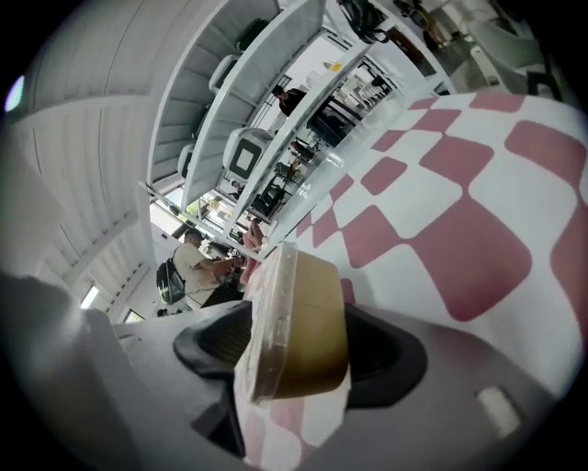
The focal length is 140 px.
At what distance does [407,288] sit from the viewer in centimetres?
10.8

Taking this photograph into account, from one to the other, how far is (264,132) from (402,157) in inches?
38.40

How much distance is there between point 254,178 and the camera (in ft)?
2.896

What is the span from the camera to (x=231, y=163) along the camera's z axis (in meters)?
0.865

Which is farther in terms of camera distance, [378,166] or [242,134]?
[242,134]

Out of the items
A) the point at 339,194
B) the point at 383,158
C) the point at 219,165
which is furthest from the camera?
the point at 219,165

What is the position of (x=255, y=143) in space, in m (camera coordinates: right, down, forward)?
(-0.250, -0.589, 0.771)

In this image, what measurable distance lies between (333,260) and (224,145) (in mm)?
1464

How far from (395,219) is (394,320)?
0.123 metres

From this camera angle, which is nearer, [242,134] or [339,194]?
[339,194]

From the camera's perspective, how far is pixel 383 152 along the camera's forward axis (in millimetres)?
251

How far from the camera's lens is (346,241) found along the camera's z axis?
225 mm

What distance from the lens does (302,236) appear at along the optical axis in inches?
15.41

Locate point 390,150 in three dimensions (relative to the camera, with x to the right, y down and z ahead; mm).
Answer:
(201, -179, 231)

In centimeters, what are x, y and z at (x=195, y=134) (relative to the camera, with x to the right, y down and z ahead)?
(-81.7, -82.6, 84.0)

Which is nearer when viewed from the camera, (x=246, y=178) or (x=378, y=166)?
(x=378, y=166)

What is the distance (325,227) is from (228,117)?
1.188 meters

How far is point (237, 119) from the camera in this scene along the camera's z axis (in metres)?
0.964

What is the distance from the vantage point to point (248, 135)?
2.452 feet

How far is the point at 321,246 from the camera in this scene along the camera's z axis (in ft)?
0.931

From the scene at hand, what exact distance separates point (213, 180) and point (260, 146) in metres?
0.938

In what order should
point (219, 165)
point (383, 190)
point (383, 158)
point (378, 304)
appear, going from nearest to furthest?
point (378, 304), point (383, 190), point (383, 158), point (219, 165)

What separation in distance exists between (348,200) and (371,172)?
0.258 feet
